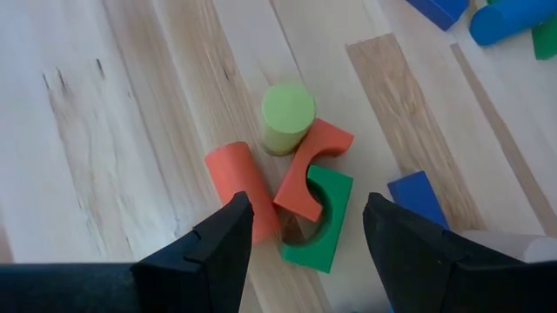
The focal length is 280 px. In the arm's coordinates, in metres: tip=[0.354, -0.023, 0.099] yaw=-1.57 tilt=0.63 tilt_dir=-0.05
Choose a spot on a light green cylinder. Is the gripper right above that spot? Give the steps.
Light green cylinder: at (287, 113)
Spot straight below the gripper: (292, 221)
Offset right in the picture ≈ -0.006 m
Offset up in the picture ≈ 0.053 m
Picture right, in the arm's axes = (cos(yaw), sin(yaw)) = (cos(-1.57), sin(-1.57)) = (0.001, -1.000)
Picture up, in the arm's axes = (-sin(yaw), cos(yaw)) = (1.000, 0.001)
Move = offset right · picture right + offset up · picture up = -0.006 · (0.001, -1.000) + 0.053 · (1.000, 0.001) = (0.053, 0.006) m
Target = tip + move = (0.354, -0.023) + (0.053, 0.006) = (0.407, -0.017) m
Distance to move = √(0.053² + 0.006²) = 0.053 m
Lined up (within 0.02 m)? 0.053 ≥ 0.02, so no
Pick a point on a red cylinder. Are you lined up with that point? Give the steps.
Red cylinder: at (236, 181)
Spot straight below the gripper: (292, 221)
Offset right in the picture ≈ -0.036 m
Offset up in the picture ≈ 0.022 m
Picture right, in the arm's axes = (cos(yaw), sin(yaw)) = (cos(-1.57), sin(-1.57)) = (0.001, -1.000)
Picture up, in the arm's axes = (-sin(yaw), cos(yaw)) = (1.000, 0.001)
Move = offset right · picture right + offset up · picture up = -0.036 · (0.001, -1.000) + 0.022 · (1.000, 0.001) = (0.022, 0.036) m
Target = tip + move = (0.354, -0.023) + (0.022, 0.036) = (0.376, 0.013) m
Distance to move = √(0.022² + 0.036²) = 0.042 m
Lined up (within 0.02 m)? 0.042 ≥ 0.02, so no
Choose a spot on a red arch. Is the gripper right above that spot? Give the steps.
Red arch: at (303, 169)
Spot straight below the gripper: (292, 221)
Offset right in the picture ≈ 0.005 m
Offset up in the picture ≈ 0.030 m
Picture right, in the arm's axes = (cos(yaw), sin(yaw)) = (cos(-1.57), sin(-1.57)) = (0.001, -1.000)
Picture up, in the arm's axes = (-sin(yaw), cos(yaw)) = (1.000, 0.001)
Move = offset right · picture right + offset up · picture up = 0.005 · (0.001, -1.000) + 0.030 · (1.000, 0.001) = (0.030, -0.005) m
Target = tip + move = (0.354, -0.023) + (0.030, -0.005) = (0.384, -0.028) m
Distance to move = √(0.030² + (-0.005)²) = 0.030 m
Lined up (within 0.02 m)? 0.030 ≥ 0.02, so no
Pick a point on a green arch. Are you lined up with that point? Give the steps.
Green arch: at (324, 221)
Spot straight below the gripper: (292, 221)
Offset right in the picture ≈ 0.020 m
Offset up in the picture ≈ -0.001 m
Picture right, in the arm's axes = (cos(yaw), sin(yaw)) = (cos(-1.57), sin(-1.57)) = (0.001, -1.000)
Picture up, in the arm's axes = (-sin(yaw), cos(yaw)) = (1.000, 0.001)
Move = offset right · picture right + offset up · picture up = 0.020 · (0.001, -1.000) + (-0.001) · (1.000, 0.001) = (-0.001, -0.020) m
Target = tip + move = (0.354, -0.023) + (-0.001, -0.020) = (0.353, -0.043) m
Distance to move = √((-0.001)² + (-0.020)²) = 0.02002 m
Lined up (within 0.02 m)? 0.02002 ≥ 0.02, so no
